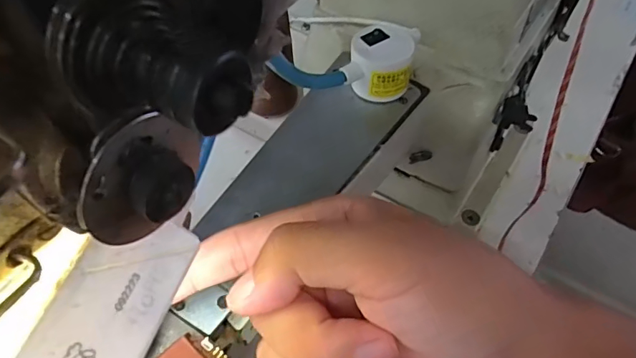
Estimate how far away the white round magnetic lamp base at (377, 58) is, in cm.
29.1
